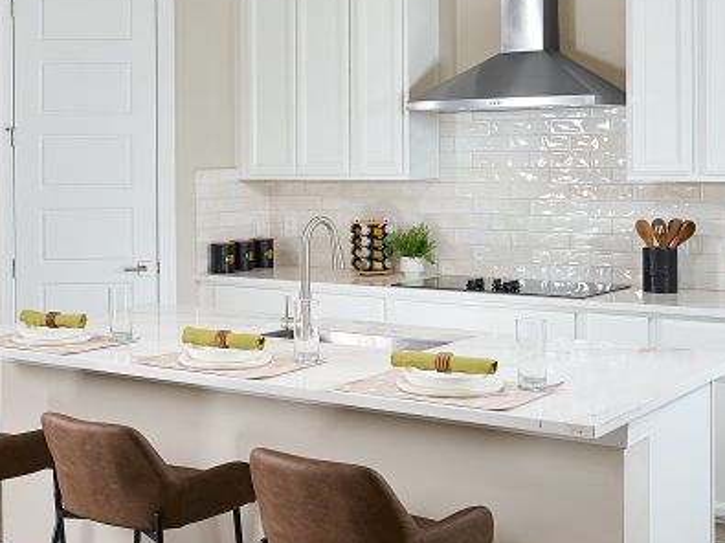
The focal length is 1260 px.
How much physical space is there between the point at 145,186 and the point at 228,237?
1.84 feet

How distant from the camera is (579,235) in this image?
19.4 feet

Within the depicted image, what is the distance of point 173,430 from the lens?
3932 millimetres

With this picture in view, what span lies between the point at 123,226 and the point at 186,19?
108 centimetres

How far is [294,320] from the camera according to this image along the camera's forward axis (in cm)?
391

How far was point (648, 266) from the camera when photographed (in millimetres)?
5423

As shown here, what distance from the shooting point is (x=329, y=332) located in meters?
4.27

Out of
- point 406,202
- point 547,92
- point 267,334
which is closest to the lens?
point 267,334

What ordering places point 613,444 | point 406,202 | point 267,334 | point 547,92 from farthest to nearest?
point 406,202, point 547,92, point 267,334, point 613,444

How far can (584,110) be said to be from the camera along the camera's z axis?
589 centimetres

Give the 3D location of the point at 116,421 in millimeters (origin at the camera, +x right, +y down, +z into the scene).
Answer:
(-799, 488, 4038)

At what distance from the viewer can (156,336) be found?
4.03m

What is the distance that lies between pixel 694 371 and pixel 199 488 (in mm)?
1350

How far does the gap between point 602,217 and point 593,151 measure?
0.30m

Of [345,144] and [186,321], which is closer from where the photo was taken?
[186,321]

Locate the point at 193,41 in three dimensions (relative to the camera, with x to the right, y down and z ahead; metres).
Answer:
(-0.85, -1.16, 6.26)

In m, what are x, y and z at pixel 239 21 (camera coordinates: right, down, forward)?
(-0.63, -1.29, 6.45)

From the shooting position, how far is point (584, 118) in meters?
5.88

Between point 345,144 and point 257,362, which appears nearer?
point 257,362

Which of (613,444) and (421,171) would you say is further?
(421,171)

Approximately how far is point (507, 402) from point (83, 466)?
107cm

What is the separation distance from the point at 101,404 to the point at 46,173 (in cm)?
232

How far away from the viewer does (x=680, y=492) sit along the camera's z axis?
3442mm
